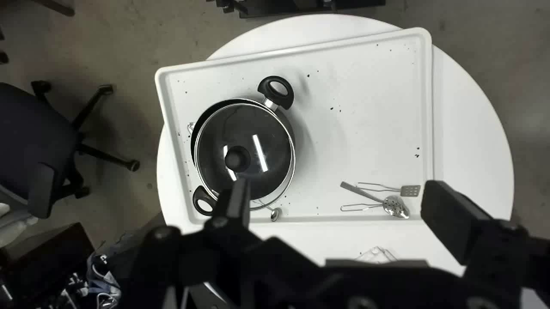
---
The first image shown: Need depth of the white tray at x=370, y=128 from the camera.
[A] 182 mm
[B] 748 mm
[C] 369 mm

B

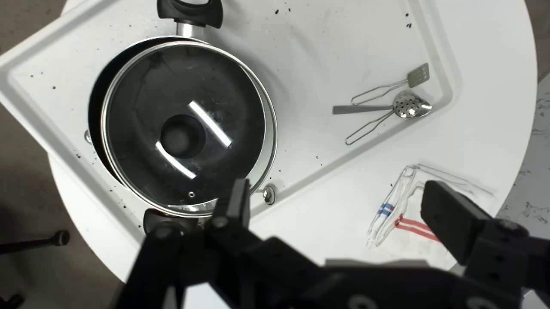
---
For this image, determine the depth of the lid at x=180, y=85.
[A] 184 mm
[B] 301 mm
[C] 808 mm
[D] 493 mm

D

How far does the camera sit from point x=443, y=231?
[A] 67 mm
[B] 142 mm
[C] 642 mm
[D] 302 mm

B

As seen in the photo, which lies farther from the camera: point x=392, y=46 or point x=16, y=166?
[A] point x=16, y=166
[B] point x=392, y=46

A

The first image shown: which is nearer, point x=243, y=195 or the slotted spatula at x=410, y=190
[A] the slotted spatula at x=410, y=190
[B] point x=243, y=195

B

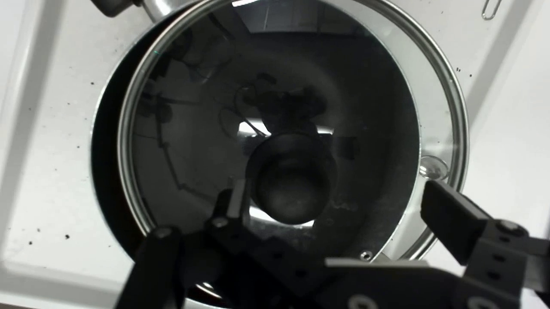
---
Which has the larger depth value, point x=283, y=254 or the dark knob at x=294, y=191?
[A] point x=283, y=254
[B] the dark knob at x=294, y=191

B

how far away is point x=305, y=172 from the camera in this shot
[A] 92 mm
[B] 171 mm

B

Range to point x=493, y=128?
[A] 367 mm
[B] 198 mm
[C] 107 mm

A

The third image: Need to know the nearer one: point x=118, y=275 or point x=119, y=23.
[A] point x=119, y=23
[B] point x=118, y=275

A

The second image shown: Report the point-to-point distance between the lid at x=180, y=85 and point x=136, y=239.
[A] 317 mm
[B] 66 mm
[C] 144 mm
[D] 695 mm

A

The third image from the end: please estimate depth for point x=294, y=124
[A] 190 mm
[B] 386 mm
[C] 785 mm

C

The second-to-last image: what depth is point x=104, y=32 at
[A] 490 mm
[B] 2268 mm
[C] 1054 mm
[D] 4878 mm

A

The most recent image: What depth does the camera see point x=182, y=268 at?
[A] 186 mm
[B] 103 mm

B

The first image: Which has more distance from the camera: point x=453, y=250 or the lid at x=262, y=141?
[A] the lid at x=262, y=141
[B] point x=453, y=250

A

